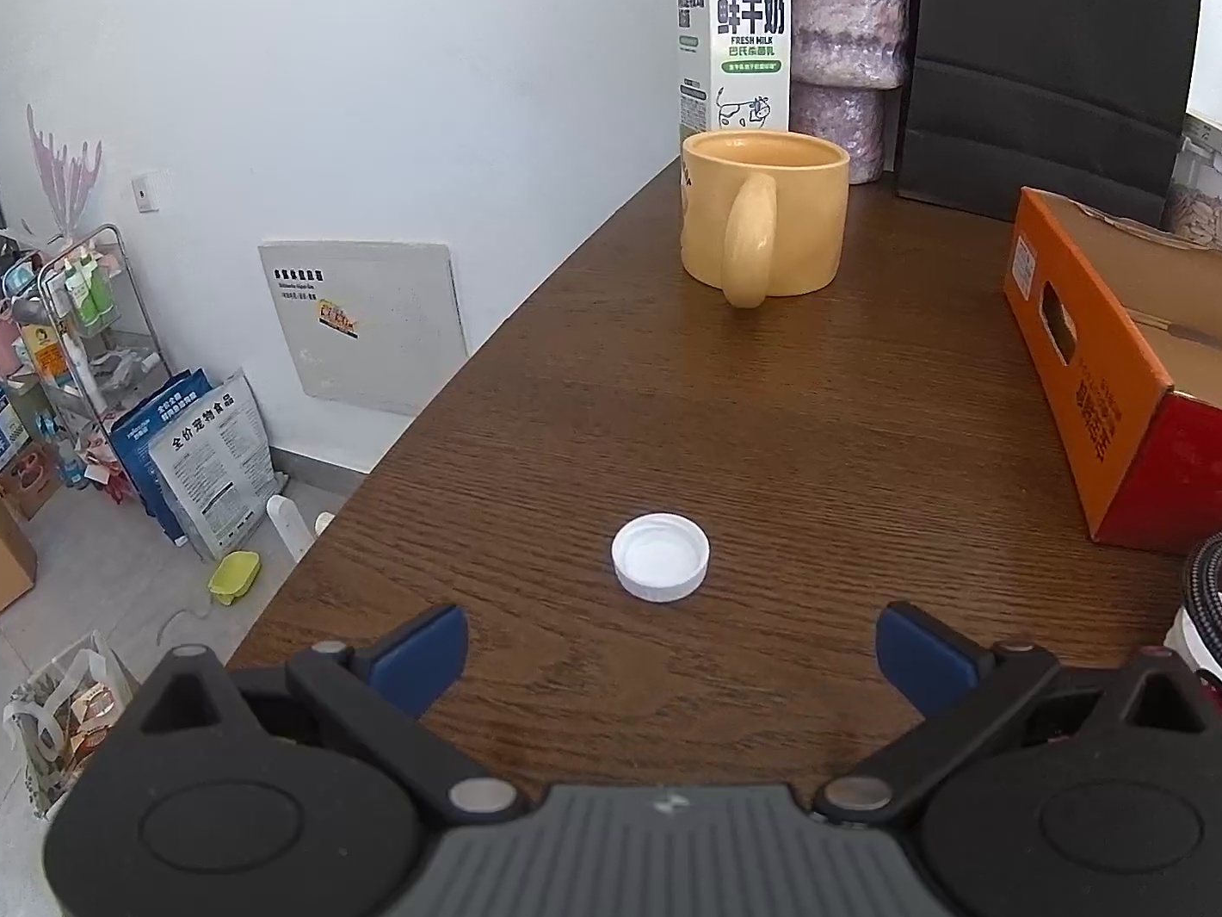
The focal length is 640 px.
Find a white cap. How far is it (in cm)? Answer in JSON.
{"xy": [659, 552], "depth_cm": 20.1}
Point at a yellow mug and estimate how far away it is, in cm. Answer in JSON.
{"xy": [764, 198], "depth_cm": 29.0}
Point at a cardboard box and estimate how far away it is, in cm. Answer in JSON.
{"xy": [1175, 357], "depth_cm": 32.0}
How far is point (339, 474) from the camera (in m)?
1.250
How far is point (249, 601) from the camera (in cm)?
107.4
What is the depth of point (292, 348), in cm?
105.1
